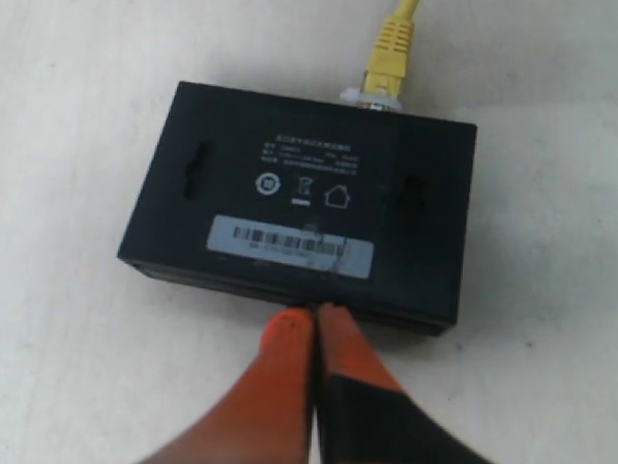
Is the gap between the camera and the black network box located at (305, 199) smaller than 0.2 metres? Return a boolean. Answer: True
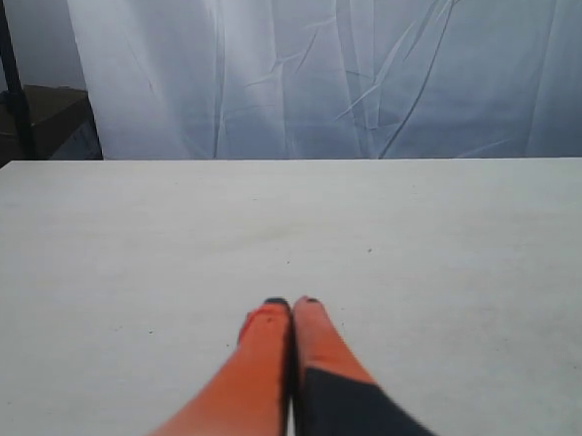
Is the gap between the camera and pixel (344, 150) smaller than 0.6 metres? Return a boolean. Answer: False
